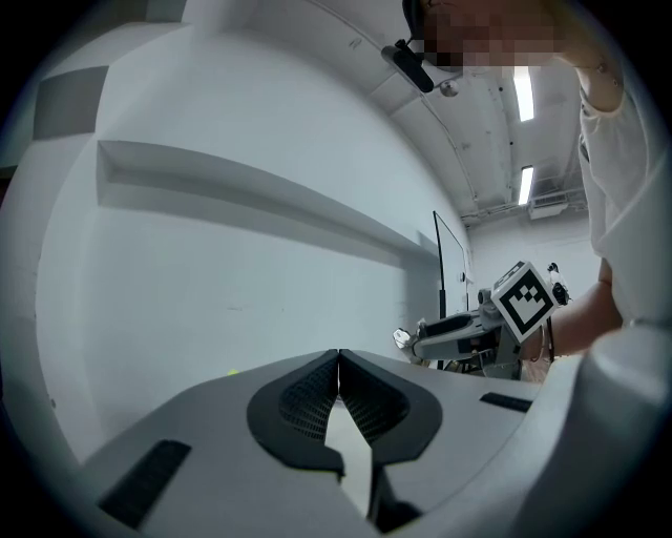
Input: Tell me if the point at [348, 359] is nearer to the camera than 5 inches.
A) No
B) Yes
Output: B
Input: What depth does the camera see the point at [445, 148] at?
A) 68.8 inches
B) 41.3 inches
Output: A
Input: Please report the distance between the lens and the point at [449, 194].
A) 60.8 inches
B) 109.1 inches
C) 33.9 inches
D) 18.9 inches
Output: B
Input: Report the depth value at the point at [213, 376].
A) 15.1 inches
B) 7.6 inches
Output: A
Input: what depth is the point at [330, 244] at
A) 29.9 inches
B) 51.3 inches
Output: A
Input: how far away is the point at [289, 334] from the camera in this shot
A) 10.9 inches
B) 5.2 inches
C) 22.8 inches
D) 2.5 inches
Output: C
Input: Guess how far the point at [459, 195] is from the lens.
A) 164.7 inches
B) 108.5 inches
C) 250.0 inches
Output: B
